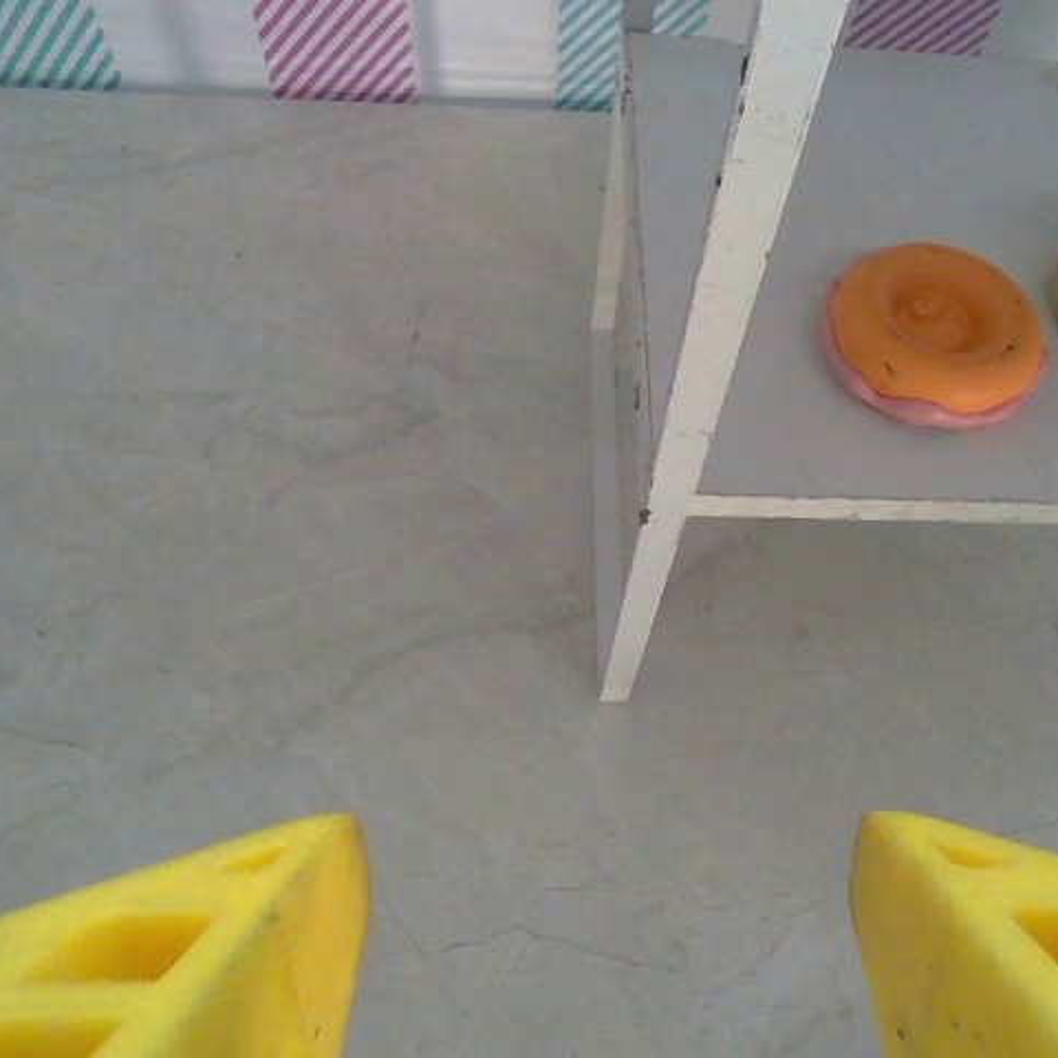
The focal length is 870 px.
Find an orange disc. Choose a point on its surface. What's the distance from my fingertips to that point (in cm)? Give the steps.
Where the fingertips would meet: pixel (609, 859), depth ≈ 9.3 cm
Orange disc: pixel (935, 331), depth ≈ 23.1 cm
Forward = object depth - fingertip depth = 23.1 - 9.3 = 13.8 cm
Right of the fingertips ≈ 8.9 cm
Down from the fingertips ≈ -8.9 cm
Straight-line distance = sqrt(forward^2 + right^2 + down^2) = sqrt(13.8^2 + 8.9^2 + (-8.9)^2) = 18.7 cm
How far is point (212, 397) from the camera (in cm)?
41.5
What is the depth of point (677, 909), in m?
0.322
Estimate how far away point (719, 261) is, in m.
0.146
